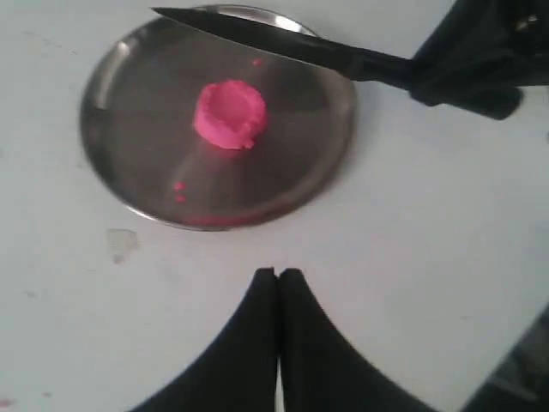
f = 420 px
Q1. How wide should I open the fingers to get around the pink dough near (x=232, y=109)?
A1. Probably around 2.6 inches.

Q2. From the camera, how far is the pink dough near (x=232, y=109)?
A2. It's roughly 15.6 inches from the lens.

